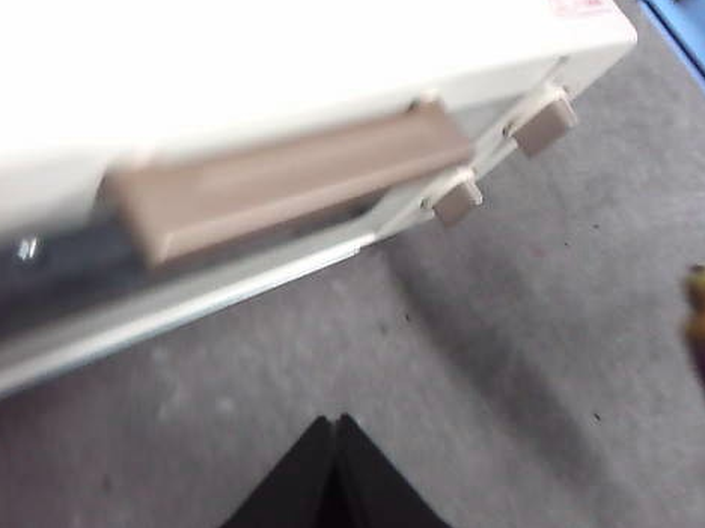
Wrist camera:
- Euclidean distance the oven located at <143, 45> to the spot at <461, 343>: 13 inches
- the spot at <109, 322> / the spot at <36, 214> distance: 5 inches
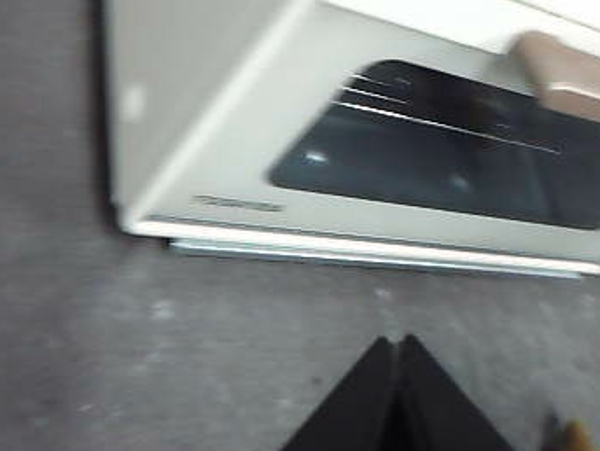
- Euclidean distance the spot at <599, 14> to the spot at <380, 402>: 8 inches
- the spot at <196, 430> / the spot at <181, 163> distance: 4 inches
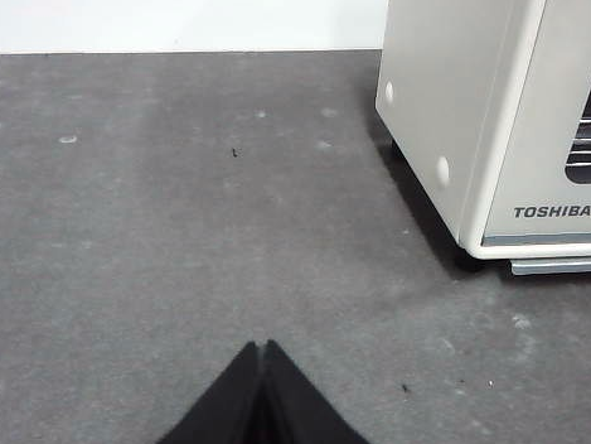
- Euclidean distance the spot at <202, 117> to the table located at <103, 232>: 8 inches
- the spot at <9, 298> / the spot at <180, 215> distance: 5 inches
